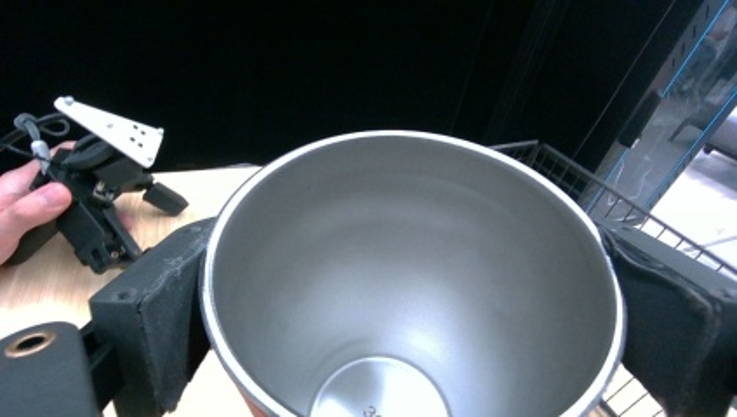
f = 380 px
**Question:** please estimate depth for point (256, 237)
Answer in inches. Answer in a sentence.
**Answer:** The estimated depth of point (256, 237) from the camera is 3.6 inches.

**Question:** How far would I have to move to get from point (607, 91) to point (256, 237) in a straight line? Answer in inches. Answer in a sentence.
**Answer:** The distance separating point (607, 91) and point (256, 237) is roughly 54.4 inches.

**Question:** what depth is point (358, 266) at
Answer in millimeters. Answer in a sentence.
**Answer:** The camera sees point (358, 266) at a depth of 132 millimeters.

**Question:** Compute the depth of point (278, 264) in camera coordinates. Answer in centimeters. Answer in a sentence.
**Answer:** The camera sees point (278, 264) at a depth of 10.2 centimeters.

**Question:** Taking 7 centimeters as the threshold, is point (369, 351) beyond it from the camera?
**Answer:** yes

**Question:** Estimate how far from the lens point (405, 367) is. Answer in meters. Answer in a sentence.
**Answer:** Point (405, 367) appears at a camera distance of 0.142 meters.

